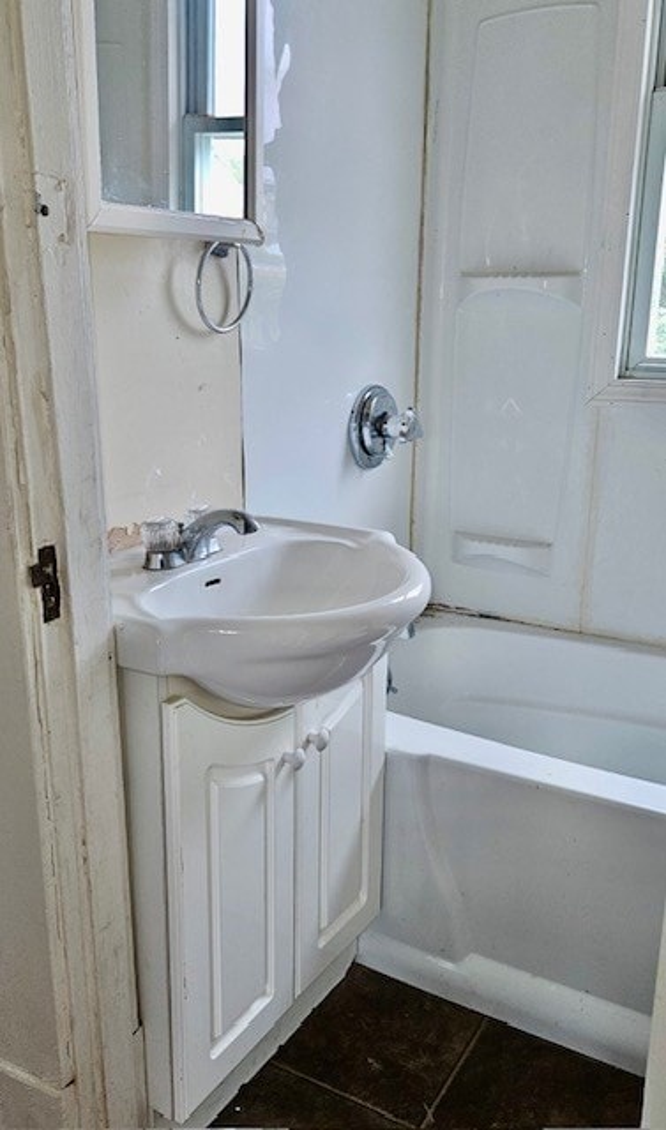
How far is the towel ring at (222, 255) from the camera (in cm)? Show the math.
Opposite edges: (227, 243), (220, 335)
Physical size: about 16.1 cm
Size in the image = sqrt((227 - 220)^2 + (335 - 243)^2) = 92 px
Focal length: about 940 px
Depth = focal length * physical size / size in the image = 940 * 16.1 / 92 = 164.5 cm
